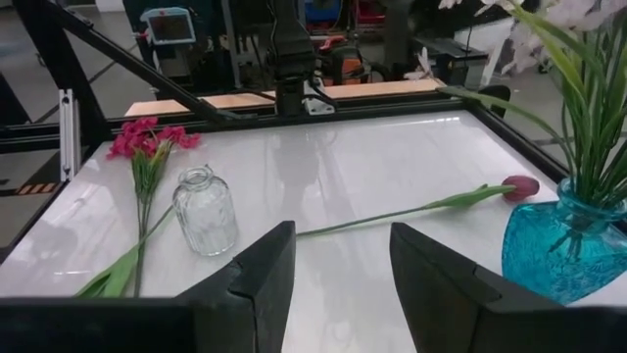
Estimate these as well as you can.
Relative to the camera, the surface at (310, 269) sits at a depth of 13.7 in.
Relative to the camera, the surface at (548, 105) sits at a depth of 100.6 in.
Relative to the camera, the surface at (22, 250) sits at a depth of 14.6 in.
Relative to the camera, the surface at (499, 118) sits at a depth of 22.8 in.
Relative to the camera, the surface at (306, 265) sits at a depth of 13.8 in.
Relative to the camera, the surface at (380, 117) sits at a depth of 24.7 in.
